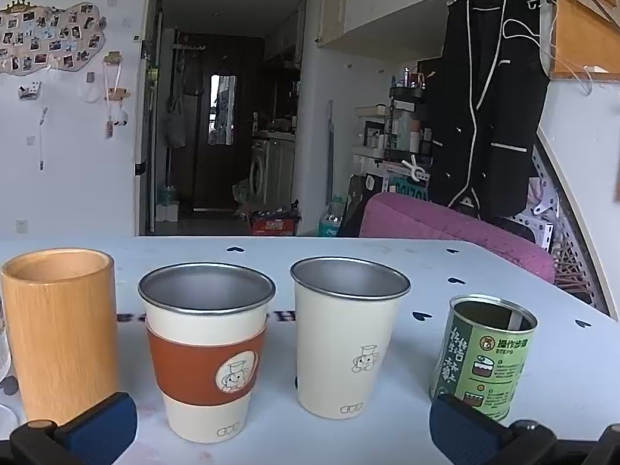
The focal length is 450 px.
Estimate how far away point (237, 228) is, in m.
4.065
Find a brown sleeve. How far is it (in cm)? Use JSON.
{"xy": [210, 353], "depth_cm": 25.4}
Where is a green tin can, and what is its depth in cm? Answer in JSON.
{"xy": [484, 356], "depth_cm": 30.3}
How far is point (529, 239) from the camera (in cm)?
95.0
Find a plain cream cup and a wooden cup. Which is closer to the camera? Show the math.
Plain cream cup: at (350, 336), depth ≈ 29.0 cm
Wooden cup: at (61, 333), depth ≈ 22.5 cm
Depths: 22.5 < 29.0
Closer: wooden cup
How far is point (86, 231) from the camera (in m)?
2.568
